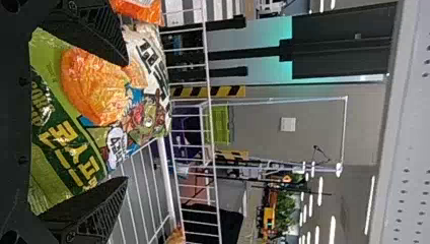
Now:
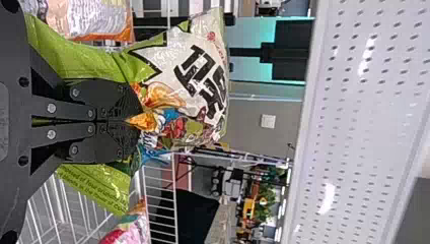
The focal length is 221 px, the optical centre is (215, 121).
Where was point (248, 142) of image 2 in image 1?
[267, 148]
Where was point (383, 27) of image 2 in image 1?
out of view
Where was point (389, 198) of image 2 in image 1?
out of view
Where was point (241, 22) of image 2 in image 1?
[250, 25]
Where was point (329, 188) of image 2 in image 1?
out of view
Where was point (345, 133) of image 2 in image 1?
out of view
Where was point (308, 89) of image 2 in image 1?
[398, 66]
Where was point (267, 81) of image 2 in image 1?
[283, 83]
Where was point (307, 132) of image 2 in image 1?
[397, 124]
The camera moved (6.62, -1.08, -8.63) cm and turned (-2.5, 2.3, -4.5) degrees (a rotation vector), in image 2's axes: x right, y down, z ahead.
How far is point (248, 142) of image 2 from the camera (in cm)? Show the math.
In image 1: (267, 148)
Lens distortion: small
With the camera's turn undone = (267, 148) rotated by (2.5, -2.3, 4.5) degrees = (256, 142)
Disparity in x = 256 - 248 = 8 px, too small to triangulate
Depth by eye: about 221.2 cm
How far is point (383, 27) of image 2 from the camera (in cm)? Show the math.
In image 1: out of view, so can't triangulate
Depth by eye: about 31.5 cm
